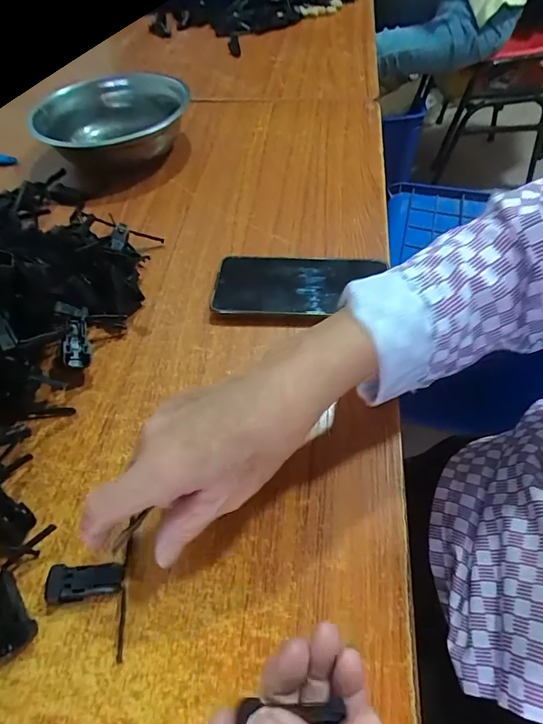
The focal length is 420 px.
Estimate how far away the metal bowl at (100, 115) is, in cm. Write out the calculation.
Edges: (28, 128), (190, 99)
Real size ≈ 23.5 cm
Size in pixels = √((190 − 28)² + (128 − 99)²) = 165 px
Distance = focal length × real size ÷ size in pixels = 420 × 23.5 ÷ 165 = 59.8 cm
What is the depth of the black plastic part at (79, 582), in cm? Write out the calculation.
Edges: (45, 585), (122, 583)
Real size ≈ 4.7 cm
Size in pixels = √((122 − 45)² + (585 − 583)²) = 77 px
Distance = focal length × real size ÷ size in pixels = 420 × 4.7 ÷ 77 = 25.6 cm
